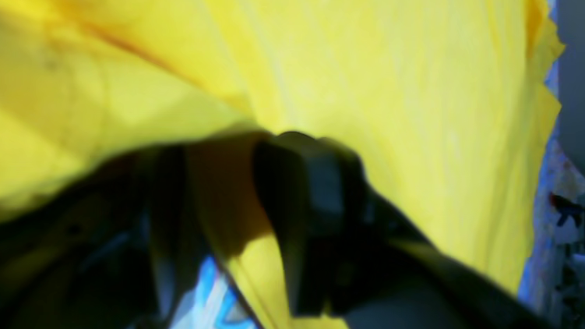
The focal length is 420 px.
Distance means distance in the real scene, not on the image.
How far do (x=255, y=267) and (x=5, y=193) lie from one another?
79mm

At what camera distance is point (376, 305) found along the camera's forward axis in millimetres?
86

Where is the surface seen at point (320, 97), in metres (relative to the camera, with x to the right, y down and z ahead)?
(0.009, -0.023, 0.154)

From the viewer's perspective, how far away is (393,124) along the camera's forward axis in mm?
199

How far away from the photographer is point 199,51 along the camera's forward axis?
110 millimetres

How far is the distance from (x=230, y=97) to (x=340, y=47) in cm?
6.0

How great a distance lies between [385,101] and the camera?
0.191 metres

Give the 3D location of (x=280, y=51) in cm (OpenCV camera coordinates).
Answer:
(-0.5, -3.5, 13.6)

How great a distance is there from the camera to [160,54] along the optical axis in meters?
0.102

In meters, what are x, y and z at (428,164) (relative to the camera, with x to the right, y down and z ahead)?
(0.069, 0.001, 0.229)

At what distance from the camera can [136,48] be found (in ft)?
0.323

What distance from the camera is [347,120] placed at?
0.168 meters

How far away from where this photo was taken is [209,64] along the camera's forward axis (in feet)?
0.370

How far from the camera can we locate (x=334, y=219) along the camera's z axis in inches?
3.35
